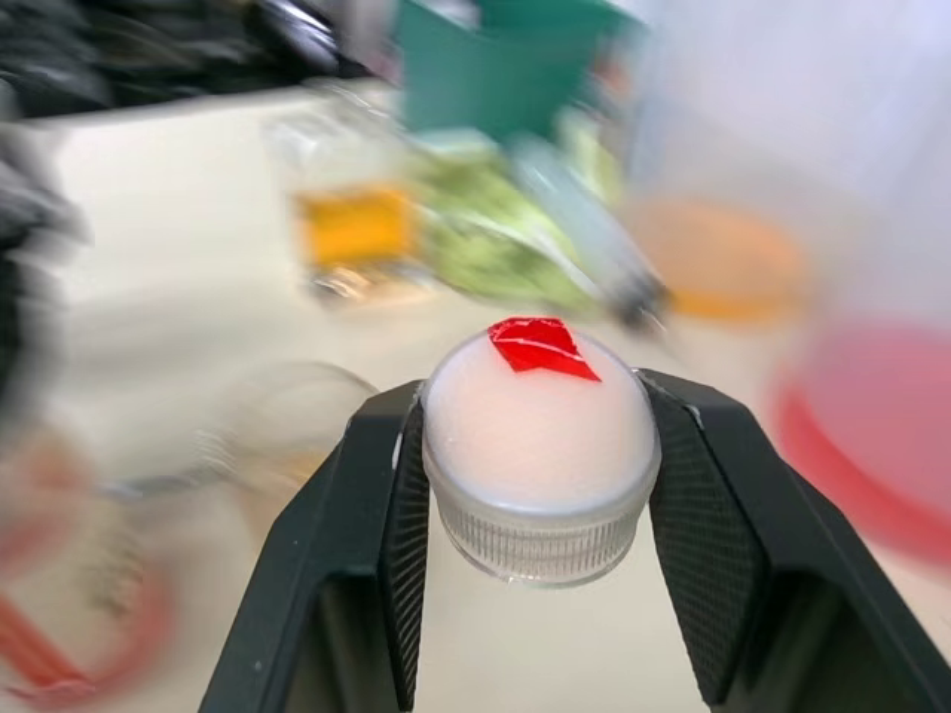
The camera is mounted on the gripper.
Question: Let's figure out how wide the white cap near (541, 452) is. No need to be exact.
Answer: Roughly 0.03 m.

